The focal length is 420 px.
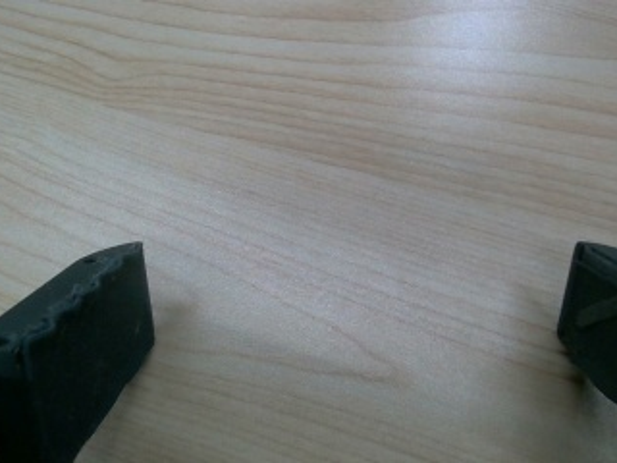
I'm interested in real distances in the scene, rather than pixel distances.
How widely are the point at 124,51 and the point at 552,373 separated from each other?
6.10 inches

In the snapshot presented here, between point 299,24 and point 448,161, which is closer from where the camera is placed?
point 448,161

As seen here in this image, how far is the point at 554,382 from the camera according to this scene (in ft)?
0.30

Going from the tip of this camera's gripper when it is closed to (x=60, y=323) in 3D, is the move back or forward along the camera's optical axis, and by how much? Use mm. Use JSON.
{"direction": "back", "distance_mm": 50}

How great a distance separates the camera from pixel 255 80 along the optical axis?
132 millimetres

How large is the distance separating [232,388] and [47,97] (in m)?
0.11

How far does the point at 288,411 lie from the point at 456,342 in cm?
4.2

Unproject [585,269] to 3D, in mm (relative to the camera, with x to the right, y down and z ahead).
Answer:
(51, 7, 75)

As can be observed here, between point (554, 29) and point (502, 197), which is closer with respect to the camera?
point (502, 197)

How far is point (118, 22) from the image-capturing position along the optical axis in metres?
0.15

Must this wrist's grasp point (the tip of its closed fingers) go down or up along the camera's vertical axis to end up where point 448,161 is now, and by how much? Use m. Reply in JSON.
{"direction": "up", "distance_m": 0.026}

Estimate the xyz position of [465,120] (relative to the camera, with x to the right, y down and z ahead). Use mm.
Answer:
(47, -33, 124)

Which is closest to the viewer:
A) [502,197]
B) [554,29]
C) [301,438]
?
[301,438]

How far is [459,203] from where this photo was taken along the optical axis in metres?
0.11

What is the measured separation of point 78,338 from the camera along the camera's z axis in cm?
6.5

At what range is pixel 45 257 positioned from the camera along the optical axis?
107 millimetres

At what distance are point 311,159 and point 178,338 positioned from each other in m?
0.06

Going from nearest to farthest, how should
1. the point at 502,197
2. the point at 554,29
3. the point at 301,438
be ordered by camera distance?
the point at 301,438 → the point at 502,197 → the point at 554,29

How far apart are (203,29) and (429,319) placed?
11.8 cm

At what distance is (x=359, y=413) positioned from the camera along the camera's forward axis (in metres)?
0.09

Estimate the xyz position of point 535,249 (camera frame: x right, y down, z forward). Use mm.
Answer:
(59, 5, 107)

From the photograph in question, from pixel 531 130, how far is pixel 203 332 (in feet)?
0.35

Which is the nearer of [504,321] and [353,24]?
[504,321]

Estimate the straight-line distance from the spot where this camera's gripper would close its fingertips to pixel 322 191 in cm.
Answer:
1.9

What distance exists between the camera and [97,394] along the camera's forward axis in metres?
0.07

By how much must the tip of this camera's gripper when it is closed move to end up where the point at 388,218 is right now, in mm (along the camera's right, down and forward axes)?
(10, -10, -1)

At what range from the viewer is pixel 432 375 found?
0.312 ft
